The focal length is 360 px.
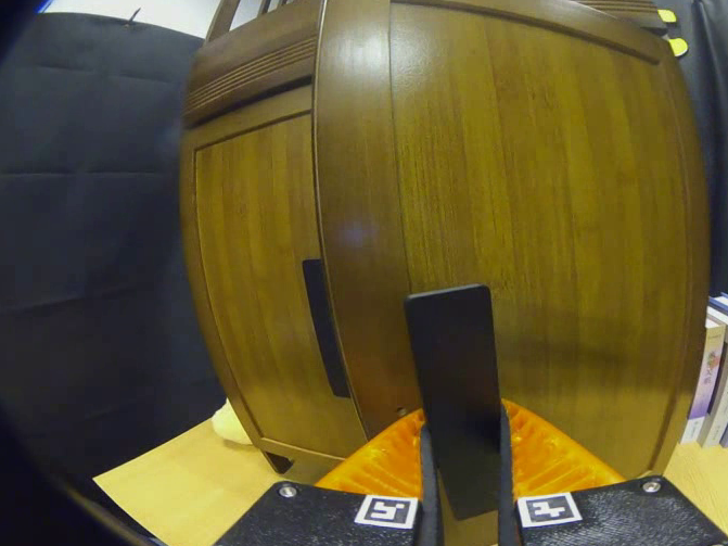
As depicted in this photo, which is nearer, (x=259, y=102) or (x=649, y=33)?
(x=649, y=33)

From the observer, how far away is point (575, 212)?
0.519 feet

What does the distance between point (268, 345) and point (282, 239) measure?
0.137m

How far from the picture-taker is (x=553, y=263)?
16.2 cm

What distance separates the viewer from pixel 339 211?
148mm

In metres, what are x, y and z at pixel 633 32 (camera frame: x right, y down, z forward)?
(0.177, -0.202, 0.136)

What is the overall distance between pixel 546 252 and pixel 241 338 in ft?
1.166

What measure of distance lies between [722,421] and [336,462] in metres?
0.555

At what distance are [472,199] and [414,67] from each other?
0.080m

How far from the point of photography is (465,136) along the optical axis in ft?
0.488

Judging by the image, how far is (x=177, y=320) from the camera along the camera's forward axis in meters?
0.880

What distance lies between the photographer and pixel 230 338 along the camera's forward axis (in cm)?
40.8

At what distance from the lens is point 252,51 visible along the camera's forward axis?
12.80 inches

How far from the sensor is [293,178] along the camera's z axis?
324mm

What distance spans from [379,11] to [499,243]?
151 millimetres

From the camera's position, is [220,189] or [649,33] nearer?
[649,33]

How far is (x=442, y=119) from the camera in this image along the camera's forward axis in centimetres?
14.6

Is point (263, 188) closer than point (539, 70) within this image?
No

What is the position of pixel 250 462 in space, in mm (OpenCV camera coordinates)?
(-244, 394, 542)

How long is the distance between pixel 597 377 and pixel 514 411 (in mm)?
100

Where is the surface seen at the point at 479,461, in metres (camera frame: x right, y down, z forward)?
(0.041, 0.092, 0.123)
